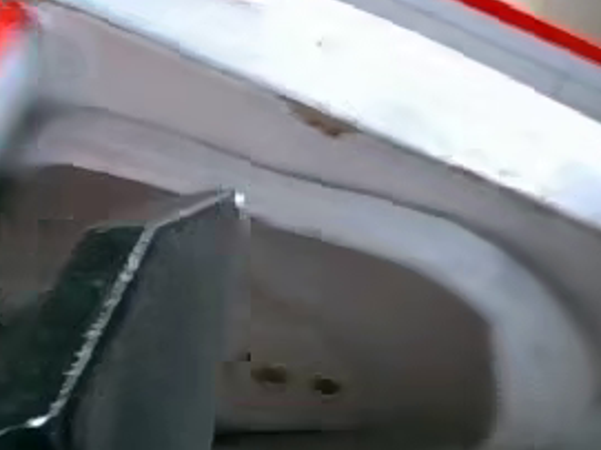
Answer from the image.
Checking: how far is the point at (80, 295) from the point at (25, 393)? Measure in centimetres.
about 1.1 centimeters
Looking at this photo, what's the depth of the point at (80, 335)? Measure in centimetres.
about 6.9 centimeters
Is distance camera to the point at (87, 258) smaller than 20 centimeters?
yes
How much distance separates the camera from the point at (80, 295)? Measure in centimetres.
about 7.4 centimeters
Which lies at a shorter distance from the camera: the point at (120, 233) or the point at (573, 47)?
the point at (120, 233)
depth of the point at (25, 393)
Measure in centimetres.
about 6.4 centimeters
